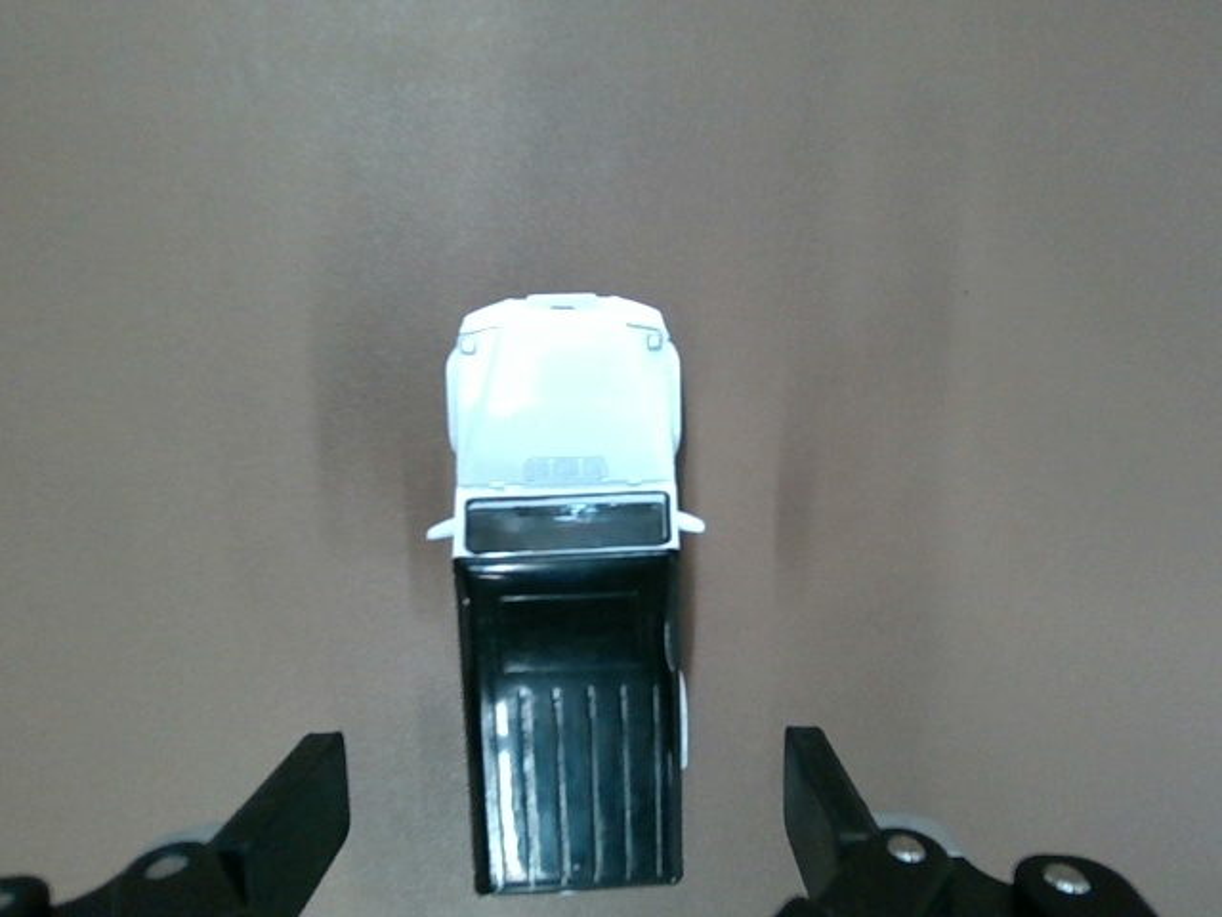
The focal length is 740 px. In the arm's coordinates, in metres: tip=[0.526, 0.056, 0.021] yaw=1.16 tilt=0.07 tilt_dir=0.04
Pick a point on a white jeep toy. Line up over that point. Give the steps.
White jeep toy: pixel (573, 765)
Where the gripper would land: (570, 746)
Error right in the image: about 0.002 m
Error up in the image: about 0.007 m (measured in the arm's xy plane; from this camera angle, the point appears below the landing spot)
Image right, in the arm's axes = (cos(yaw), sin(yaw)) = (cos(1.16), sin(1.16)) = (0.399, 0.917)
Image up, in the arm's axes = (-sin(yaw), cos(yaw)) = (-0.917, 0.399)
Move = error right * image right + error up * image up = 0.002 * (0.399, 0.917) + 0.007 * (-0.917, 0.399) = (-0.006, 0.005) m
New position = tip + move = (0.526, 0.056) + (-0.006, 0.005) = (0.520, 0.061) m
Distance to move = sqrt((-0.006)^2 + 0.005^2) = 0.008 m
Lined up before moving (within 0.02 m)? 0.008 < 0.02, so yes
